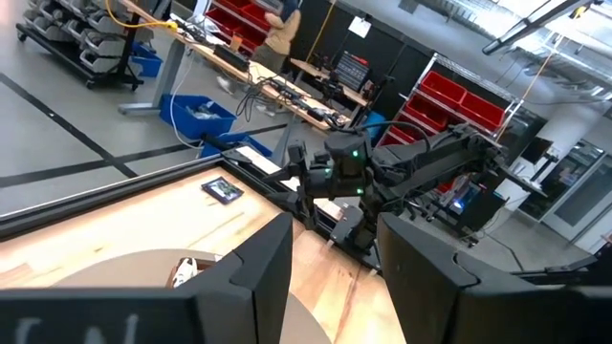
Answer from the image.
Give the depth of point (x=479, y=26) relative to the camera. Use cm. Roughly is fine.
413 cm.
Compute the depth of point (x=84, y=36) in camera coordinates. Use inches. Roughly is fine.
94 in.
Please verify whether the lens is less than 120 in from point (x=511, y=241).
No.
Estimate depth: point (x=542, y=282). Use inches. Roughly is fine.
22 in.
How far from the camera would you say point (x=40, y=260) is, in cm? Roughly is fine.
34 cm.
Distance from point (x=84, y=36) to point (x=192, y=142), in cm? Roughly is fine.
115 cm.
